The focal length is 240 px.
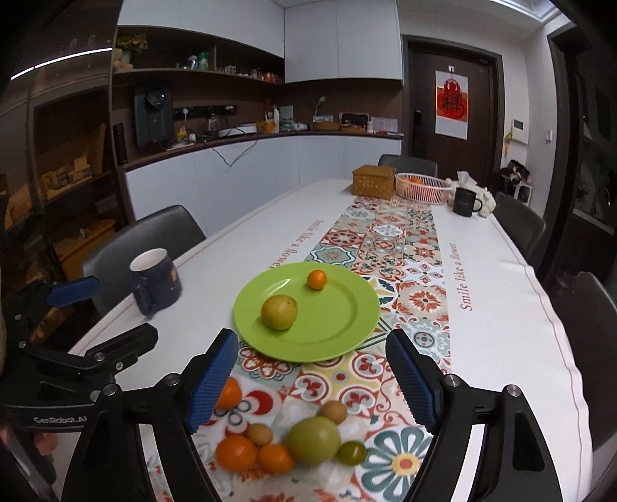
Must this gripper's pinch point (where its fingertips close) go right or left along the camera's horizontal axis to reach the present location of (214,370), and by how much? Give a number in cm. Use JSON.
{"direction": "left", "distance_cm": 4.0}

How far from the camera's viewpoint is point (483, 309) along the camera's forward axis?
0.342 metres

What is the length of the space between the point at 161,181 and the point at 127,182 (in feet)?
0.592

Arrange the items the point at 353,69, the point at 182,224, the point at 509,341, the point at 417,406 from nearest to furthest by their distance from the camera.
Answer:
1. the point at 417,406
2. the point at 509,341
3. the point at 182,224
4. the point at 353,69

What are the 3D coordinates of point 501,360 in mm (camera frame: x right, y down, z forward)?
(280, 139, 248)

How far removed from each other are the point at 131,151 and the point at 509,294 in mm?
1712

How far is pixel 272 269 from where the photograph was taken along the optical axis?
0.428 metres

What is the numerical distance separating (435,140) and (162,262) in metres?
2.380

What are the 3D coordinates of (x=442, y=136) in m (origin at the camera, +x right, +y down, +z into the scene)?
(1.241, -1.237, 1.774)

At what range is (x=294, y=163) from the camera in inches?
74.90

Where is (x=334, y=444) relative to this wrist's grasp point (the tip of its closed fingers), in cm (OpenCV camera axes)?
(1.9, 11.7, 3.4)

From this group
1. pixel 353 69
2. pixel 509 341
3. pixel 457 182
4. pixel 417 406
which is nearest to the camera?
pixel 417 406

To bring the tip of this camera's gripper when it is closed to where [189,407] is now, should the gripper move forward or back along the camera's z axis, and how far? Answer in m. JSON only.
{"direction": "back", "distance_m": 0.068}

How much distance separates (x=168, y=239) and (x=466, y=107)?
251.3 cm

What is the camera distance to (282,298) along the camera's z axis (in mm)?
315

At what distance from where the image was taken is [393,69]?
4.205 ft

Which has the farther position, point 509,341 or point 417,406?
point 509,341

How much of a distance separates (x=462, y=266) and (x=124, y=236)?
0.798 meters

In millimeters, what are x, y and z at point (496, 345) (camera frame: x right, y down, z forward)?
(287, 123, 273)

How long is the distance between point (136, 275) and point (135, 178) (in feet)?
2.332

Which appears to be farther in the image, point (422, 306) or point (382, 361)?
point (422, 306)

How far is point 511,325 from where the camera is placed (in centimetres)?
29.9

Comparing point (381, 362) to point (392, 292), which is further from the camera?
point (392, 292)

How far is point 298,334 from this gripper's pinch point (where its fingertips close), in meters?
0.200

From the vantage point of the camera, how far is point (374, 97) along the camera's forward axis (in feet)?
5.524

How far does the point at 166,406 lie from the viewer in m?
0.057

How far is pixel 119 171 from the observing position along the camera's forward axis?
0.689 meters
